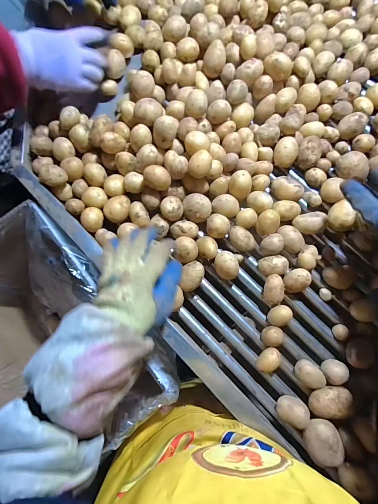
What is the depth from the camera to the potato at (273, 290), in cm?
47.0
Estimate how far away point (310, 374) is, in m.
0.43
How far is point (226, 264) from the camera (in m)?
0.46
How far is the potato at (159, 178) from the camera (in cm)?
47.0
